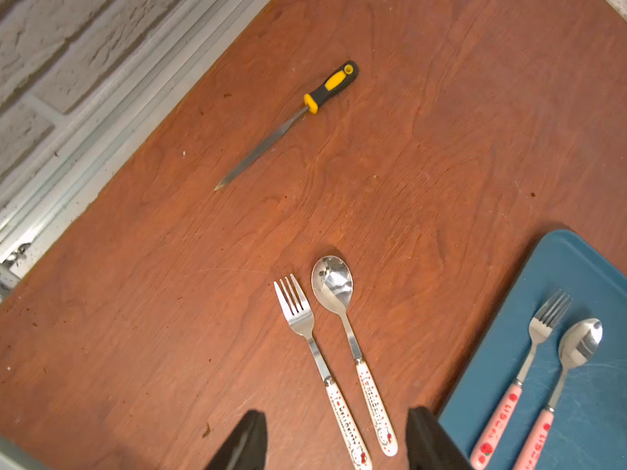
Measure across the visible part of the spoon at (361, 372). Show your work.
Physical span ≈ 18.0 cm
Edges: (323, 257), (390, 456)
Apparent span = sqrt((390 - 323)^2 + (456 - 257)^2) = 210 px
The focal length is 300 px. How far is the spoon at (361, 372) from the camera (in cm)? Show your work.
Depth = focal length * physical span / apparent span = 300 * 18.0 / 210 = 25.7 cm
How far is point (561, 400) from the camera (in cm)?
31.4
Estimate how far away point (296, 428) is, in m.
0.271
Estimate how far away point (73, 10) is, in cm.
24.3
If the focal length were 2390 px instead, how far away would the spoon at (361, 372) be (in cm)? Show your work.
Depth = focal length * physical span / apparent span = 2390 * 18.0 / 210 = 204.9 cm
